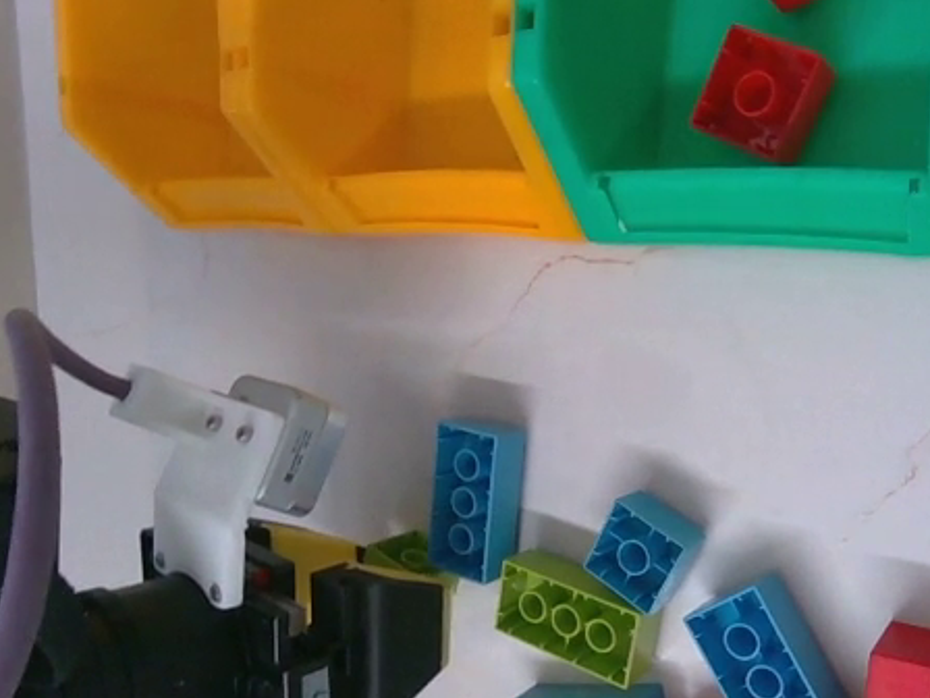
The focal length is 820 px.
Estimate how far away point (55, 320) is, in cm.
52.5
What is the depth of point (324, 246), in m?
0.388
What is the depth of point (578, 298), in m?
0.319
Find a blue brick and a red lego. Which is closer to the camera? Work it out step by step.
Blue brick: at (781, 684), depth ~ 27.6 cm
Red lego: at (767, 88), depth ~ 24.6 cm
Depths: 24.6 < 27.6
Closer: red lego
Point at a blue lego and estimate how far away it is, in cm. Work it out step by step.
Location: (642, 555)
Endpoints: (616, 590), (672, 507)
Size in pixels = sqrt((672 - 616)**2 + (590 - 507)**2) = 100 px
Physical size ~ 3.7 cm
Depth = focal length * physical size / size in pixels = 820 * 3.7 / 100 = 30.3 cm
